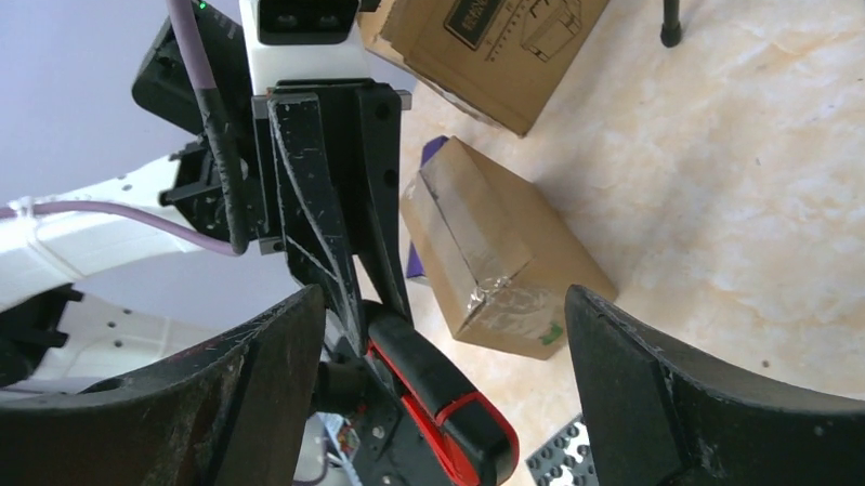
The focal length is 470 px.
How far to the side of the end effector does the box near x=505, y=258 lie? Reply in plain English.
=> Roughly 37 millimetres right for the box near x=505, y=258.
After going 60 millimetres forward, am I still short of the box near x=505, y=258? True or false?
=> True.
